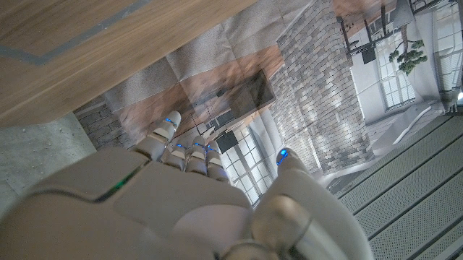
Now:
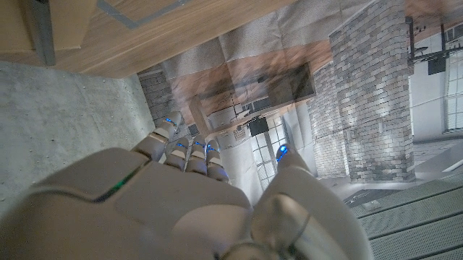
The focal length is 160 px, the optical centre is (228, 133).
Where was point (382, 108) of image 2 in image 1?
[335, 100]
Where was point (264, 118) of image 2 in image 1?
[231, 131]
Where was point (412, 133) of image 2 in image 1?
[363, 116]
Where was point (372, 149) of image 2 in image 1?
[335, 138]
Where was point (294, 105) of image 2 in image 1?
[257, 113]
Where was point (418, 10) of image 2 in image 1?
[345, 10]
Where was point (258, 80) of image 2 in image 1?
[217, 94]
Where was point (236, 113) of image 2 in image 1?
[201, 133]
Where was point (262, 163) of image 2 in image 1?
[238, 178]
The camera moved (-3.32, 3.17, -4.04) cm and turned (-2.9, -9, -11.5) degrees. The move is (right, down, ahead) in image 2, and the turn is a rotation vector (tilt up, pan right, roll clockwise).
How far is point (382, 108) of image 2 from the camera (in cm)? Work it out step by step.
Same point in image 1: (335, 100)
Lens distortion: small
With the camera's turn undone = (335, 100) rotated by (2.9, 9, 11.5) degrees = (383, 115)
Parallax in y = 115 - 108 = 7 px, too small to triangulate
Depth ~ 63.8 cm
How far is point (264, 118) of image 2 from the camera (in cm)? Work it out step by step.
Same point in image 1: (231, 131)
Lens distortion: small
With the camera's turn undone = (231, 131) rotated by (2.9, 9, 11.5) degrees = (257, 126)
Parallax in y = 126 - 118 = 8 px, too small to triangulate
Depth ~ 64.0 cm
